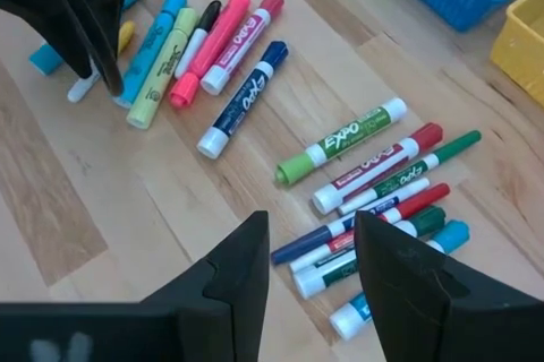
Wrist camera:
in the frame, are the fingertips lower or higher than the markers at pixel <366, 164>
lower

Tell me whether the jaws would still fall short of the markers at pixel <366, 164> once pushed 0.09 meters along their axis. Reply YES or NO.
YES

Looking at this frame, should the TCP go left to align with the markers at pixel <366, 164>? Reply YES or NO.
NO

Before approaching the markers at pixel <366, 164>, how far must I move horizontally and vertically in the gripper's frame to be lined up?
0.057 meters right; 0.047 meters down

